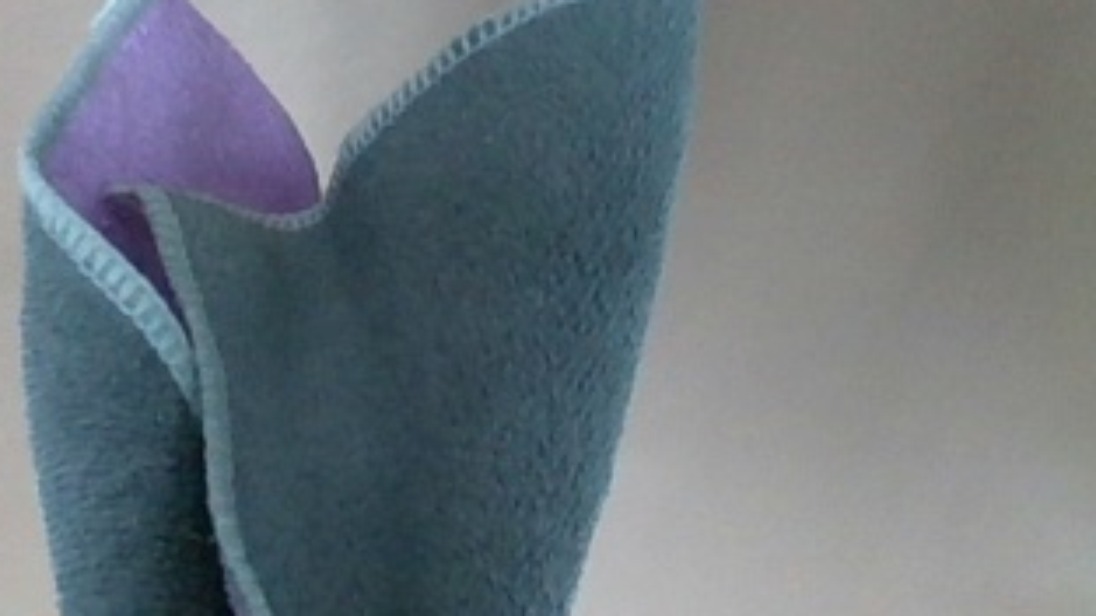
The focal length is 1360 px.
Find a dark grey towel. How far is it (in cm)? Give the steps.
Pixel: (330, 421)
Edge pixels: (36, 446), (614, 446)
Size in the image = 614 - 36 = 578 px
Real size: about 7.4 cm
Depth = focal length * real size / size in the image = 1360 * 7.4 / 578 = 17.4 cm
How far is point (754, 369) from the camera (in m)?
0.688
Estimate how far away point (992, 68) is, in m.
0.557
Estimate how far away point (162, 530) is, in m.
0.166
